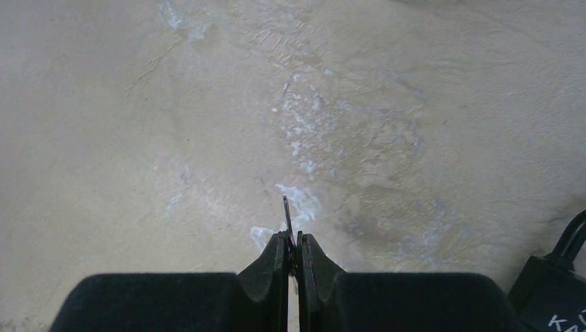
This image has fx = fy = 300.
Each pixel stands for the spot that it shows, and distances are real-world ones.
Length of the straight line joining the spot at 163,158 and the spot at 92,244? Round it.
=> About 0.11 meters
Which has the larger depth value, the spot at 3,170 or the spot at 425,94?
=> The spot at 3,170
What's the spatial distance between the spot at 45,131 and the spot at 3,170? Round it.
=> About 0.07 meters
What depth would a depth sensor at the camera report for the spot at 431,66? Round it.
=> About 0.17 meters
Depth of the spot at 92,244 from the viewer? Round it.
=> About 0.25 meters
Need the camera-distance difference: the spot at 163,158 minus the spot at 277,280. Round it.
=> About 0.14 meters
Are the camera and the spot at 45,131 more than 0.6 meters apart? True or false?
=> False
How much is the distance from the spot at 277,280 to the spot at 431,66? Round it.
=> About 0.15 meters
